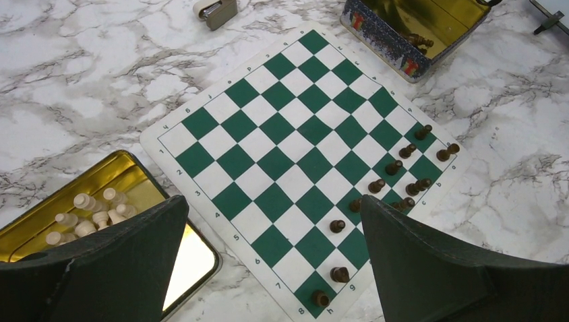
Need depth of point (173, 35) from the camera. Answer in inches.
17.6 in.
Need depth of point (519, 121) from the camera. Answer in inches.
17.7 in.
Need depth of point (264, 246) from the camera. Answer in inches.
13.7 in.
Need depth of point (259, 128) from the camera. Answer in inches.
15.8 in.
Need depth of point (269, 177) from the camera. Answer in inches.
14.9 in.
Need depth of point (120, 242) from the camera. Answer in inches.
3.5 in.
